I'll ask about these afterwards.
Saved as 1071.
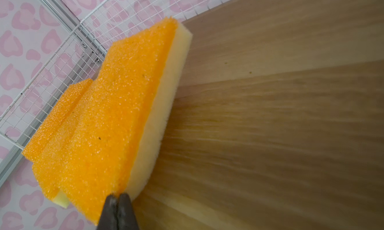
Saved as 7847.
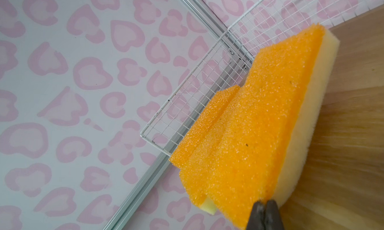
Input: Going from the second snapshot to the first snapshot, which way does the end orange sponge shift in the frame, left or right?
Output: left
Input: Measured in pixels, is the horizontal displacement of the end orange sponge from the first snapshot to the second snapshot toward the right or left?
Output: right
